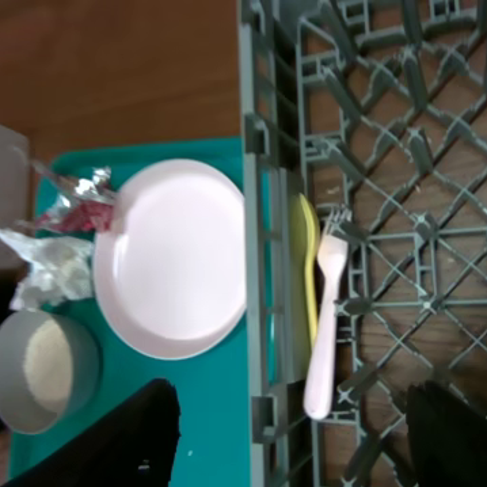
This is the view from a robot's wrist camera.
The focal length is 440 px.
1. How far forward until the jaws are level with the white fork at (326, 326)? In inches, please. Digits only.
8.0
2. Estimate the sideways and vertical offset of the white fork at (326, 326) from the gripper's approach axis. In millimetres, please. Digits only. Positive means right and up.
[24, -124]
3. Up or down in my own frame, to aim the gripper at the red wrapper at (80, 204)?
down
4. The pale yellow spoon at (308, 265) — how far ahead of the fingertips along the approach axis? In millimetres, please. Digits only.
233
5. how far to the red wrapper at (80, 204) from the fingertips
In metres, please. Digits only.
0.398
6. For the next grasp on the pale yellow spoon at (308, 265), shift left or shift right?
right
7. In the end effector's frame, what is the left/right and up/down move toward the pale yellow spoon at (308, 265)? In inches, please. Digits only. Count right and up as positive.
[0.5, -3.4]
